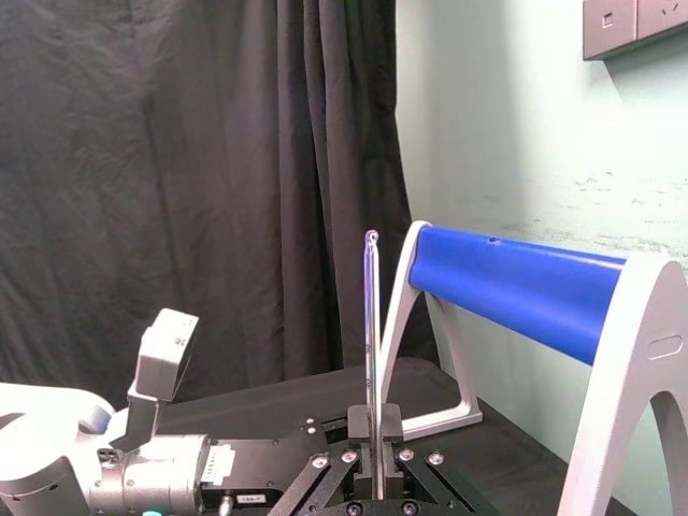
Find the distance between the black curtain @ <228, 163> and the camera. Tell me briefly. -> The black curtain @ <228, 163> sits about 1.127 metres away.
